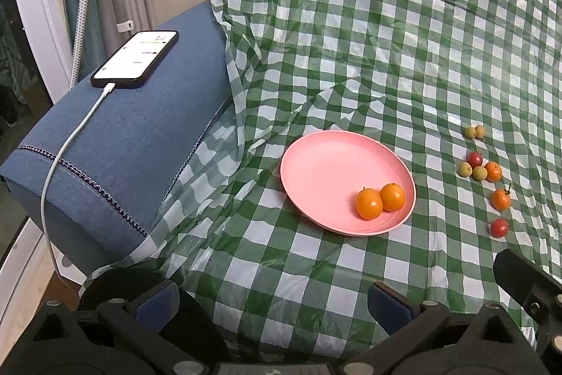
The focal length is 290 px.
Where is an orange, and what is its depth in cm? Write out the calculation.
Pixel: (392, 195)
Endpoints: (390, 183), (396, 210)
Apparent size = √((396 - 390)² + (210 - 183)²) = 28 px
Real size ≈ 3.7 cm
Depth = focal length × real size / apparent size = 290 × 3.7 / 28 = 38.3 cm
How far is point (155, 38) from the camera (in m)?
0.348
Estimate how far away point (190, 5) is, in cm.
77.9
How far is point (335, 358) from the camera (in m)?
0.281
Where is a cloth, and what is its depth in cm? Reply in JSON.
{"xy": [403, 50], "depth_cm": 53.9}
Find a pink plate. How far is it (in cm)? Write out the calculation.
Pixel: (325, 166)
Endpoints: (281, 161), (414, 205)
Apparent size = √((414 - 281)² + (205 - 161)²) = 140 px
Real size ≈ 19.6 cm
Depth = focal length × real size / apparent size = 290 × 19.6 / 140 = 40.6 cm
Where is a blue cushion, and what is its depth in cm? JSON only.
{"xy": [134, 145], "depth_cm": 27.3}
